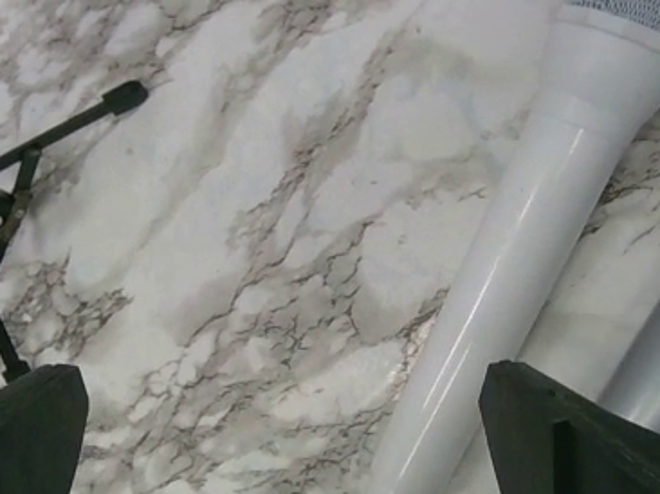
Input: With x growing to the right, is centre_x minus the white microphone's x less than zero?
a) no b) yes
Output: b
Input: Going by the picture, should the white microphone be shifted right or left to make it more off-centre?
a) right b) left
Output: a
